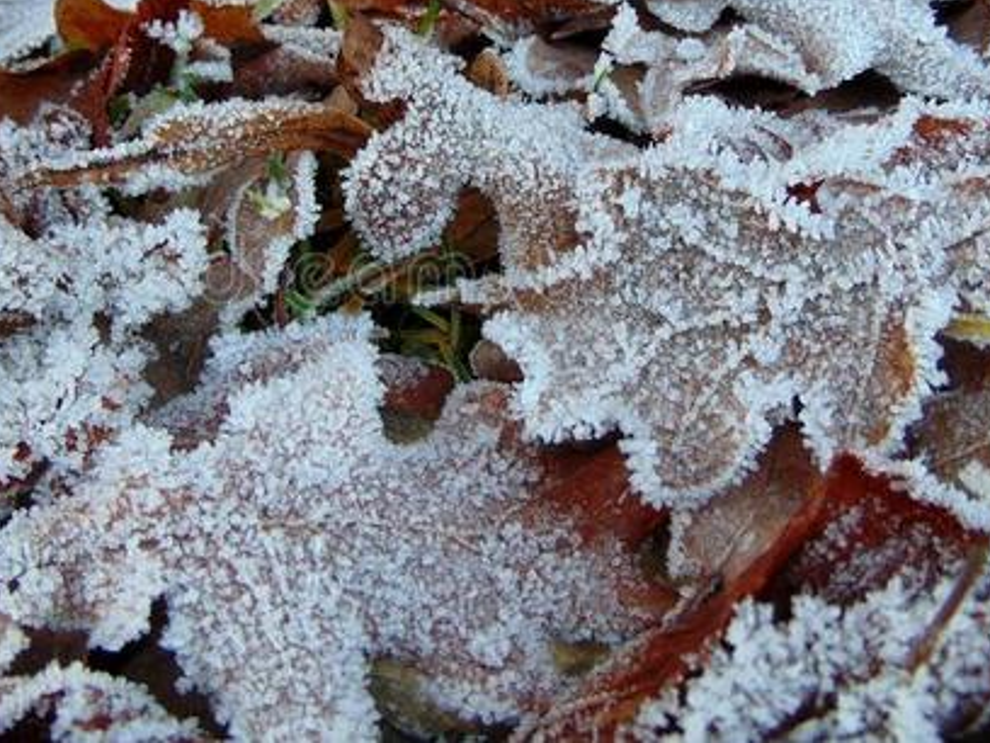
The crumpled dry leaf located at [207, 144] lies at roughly 22.9 centimeters from the camera.
